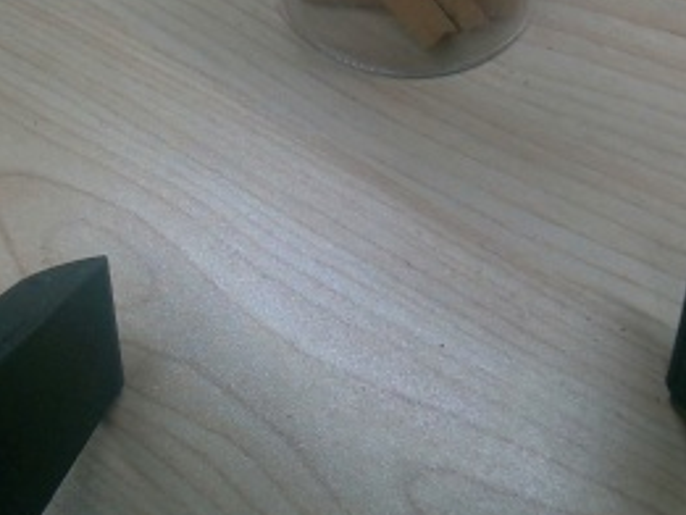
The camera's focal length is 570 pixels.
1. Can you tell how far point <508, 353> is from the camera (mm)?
93
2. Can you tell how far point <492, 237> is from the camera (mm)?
102
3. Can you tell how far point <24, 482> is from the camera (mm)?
61
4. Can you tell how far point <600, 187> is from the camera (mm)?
106
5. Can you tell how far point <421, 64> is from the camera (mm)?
114
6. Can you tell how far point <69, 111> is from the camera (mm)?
115
